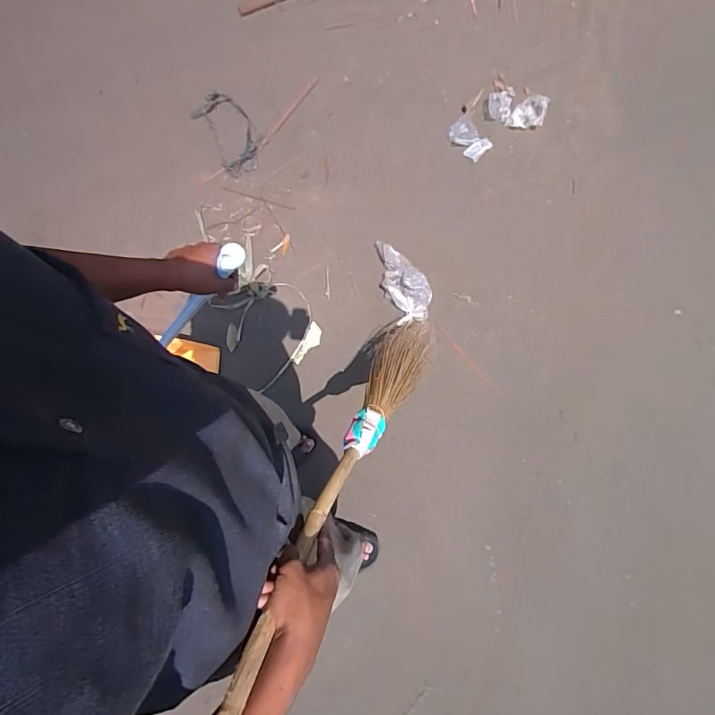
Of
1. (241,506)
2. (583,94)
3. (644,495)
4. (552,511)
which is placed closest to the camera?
(241,506)

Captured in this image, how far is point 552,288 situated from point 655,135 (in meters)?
0.608

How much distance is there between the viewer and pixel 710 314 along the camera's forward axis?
151.1 cm

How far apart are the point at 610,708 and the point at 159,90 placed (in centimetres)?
260.0

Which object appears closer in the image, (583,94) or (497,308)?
(497,308)

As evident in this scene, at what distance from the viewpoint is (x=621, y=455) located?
148.7 centimetres

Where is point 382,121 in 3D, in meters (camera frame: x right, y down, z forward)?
(0.090, -0.843, 1.695)

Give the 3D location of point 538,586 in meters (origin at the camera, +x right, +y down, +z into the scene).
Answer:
(0.510, 0.648, 1.338)

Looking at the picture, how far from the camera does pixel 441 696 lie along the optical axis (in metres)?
1.322

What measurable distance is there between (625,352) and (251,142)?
1.463 m

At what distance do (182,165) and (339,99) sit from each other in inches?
24.23

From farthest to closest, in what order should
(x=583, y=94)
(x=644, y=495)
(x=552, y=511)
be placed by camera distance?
(x=583, y=94) → (x=644, y=495) → (x=552, y=511)

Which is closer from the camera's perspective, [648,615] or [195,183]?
[648,615]

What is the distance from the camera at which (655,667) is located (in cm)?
142.4

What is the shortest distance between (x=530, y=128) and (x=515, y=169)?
0.158 metres

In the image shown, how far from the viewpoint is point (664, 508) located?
1517 millimetres

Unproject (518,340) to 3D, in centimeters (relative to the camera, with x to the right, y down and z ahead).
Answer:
(51.8, -5.3, 152.3)

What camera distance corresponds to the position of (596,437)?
4.656 feet

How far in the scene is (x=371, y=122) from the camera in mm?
1697

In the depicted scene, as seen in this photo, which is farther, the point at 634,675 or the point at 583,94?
the point at 583,94

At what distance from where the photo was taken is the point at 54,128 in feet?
5.837

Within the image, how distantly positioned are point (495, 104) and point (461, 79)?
0.194 metres

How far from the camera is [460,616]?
137.8 centimetres
